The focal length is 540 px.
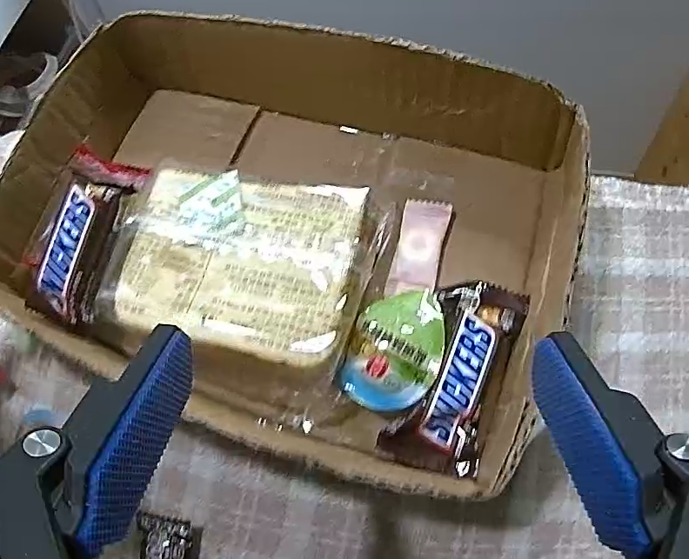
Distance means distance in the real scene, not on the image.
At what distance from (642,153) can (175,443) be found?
36.78 inches

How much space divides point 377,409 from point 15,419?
200mm

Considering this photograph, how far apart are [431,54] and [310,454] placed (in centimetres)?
17.0

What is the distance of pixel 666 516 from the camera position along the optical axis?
0.066m

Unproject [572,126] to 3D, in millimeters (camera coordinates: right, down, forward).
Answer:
(100, -64, 211)

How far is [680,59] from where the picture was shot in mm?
634

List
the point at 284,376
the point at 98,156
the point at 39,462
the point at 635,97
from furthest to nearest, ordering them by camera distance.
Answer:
the point at 635,97
the point at 98,156
the point at 284,376
the point at 39,462

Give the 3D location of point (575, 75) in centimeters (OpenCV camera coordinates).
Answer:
(35.2, -30.0, 71.5)

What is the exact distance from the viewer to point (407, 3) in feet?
2.119

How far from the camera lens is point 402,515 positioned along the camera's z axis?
8.52 inches

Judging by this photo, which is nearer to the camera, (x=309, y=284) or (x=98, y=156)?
(x=309, y=284)

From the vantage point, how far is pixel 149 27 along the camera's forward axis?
0.257m

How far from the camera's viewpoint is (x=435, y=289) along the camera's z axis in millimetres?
237

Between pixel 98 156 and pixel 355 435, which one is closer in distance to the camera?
pixel 355 435

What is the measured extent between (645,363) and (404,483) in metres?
0.136

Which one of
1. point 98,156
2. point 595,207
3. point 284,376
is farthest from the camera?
point 98,156

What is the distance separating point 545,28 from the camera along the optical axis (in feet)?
2.107

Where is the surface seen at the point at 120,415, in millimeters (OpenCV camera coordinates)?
(-39, 25, 87)

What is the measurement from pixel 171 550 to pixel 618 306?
234 mm

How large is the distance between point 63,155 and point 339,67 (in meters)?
0.159

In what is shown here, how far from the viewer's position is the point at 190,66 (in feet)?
0.907

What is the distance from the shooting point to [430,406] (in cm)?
20.6
